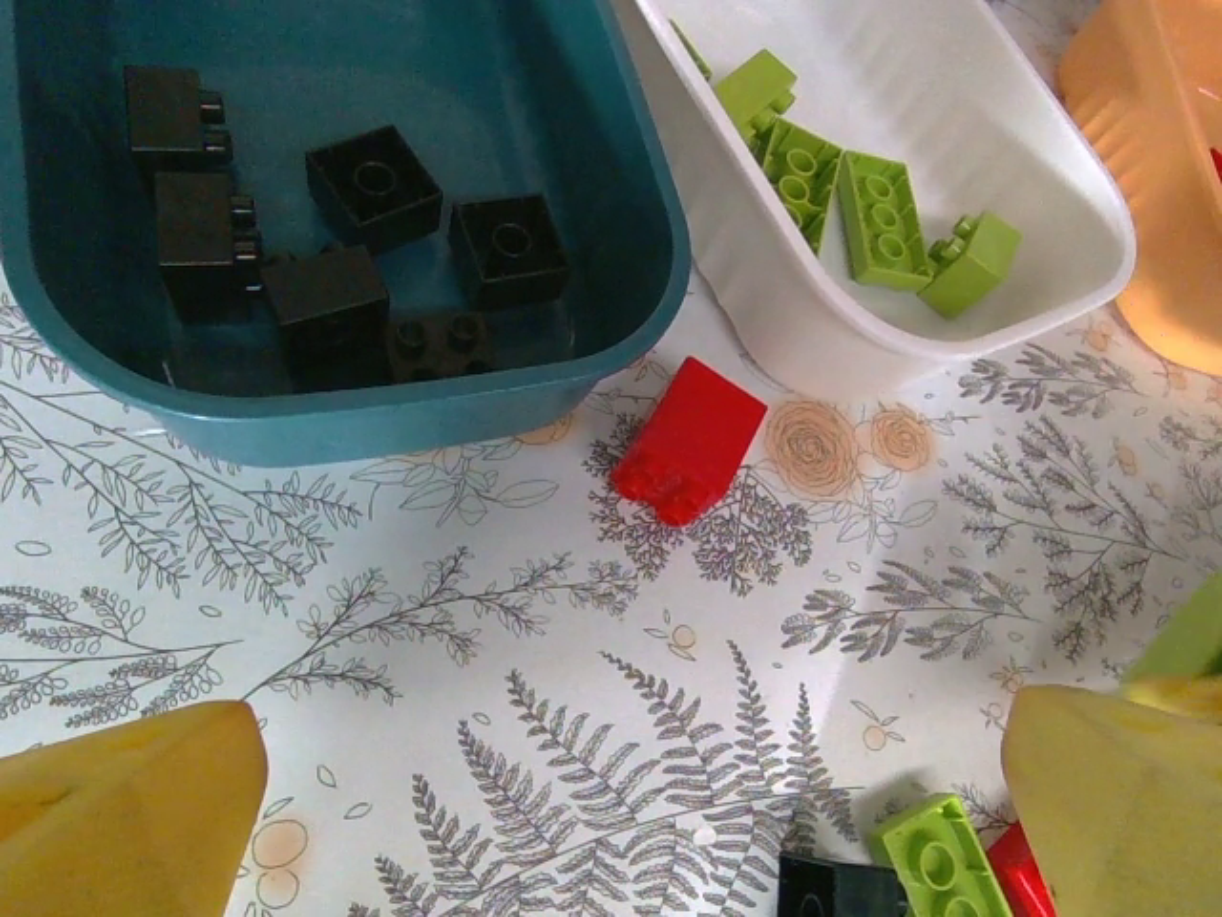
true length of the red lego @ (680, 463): 47 mm
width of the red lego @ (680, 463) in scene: 32 mm
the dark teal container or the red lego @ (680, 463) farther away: The dark teal container
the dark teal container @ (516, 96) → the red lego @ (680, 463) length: 169 mm
